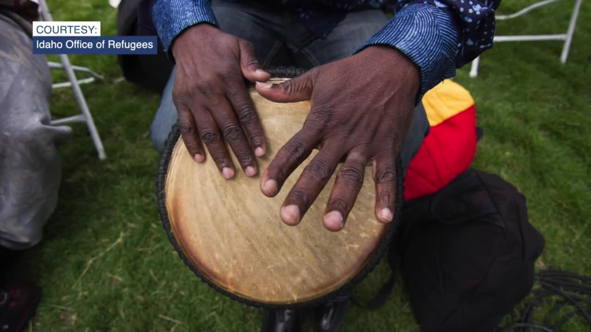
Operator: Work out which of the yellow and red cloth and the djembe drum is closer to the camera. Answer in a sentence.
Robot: Comparing the yellow and red cloth with the djembe drum, the nearer to the camera is the djembe drum.
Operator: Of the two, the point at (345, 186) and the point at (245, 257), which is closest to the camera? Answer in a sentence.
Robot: The point at (345, 186) and the point at (245, 257) differ in depth, and the closer of them is the point at (345, 186).
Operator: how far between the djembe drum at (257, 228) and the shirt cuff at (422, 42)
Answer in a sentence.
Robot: The straight-line distance between the djembe drum at (257, 228) and the shirt cuff at (422, 42) is 11.3 inches.
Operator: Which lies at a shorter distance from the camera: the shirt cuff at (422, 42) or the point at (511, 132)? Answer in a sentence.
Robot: In the depth comparison of the shirt cuff at (422, 42) and the point at (511, 132), the closer one is the shirt cuff at (422, 42).
